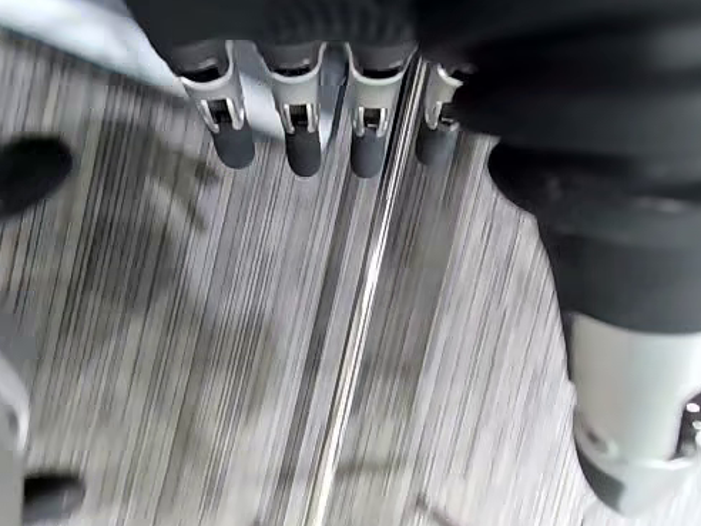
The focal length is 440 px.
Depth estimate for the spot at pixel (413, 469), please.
roughly 36.3 inches
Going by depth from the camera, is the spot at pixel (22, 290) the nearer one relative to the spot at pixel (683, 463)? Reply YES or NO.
NO
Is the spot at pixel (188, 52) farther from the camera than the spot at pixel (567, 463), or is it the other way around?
the spot at pixel (567, 463)
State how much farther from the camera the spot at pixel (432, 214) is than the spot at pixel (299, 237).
roughly 5.2 inches
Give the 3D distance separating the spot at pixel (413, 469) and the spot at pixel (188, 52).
roughly 37.8 inches
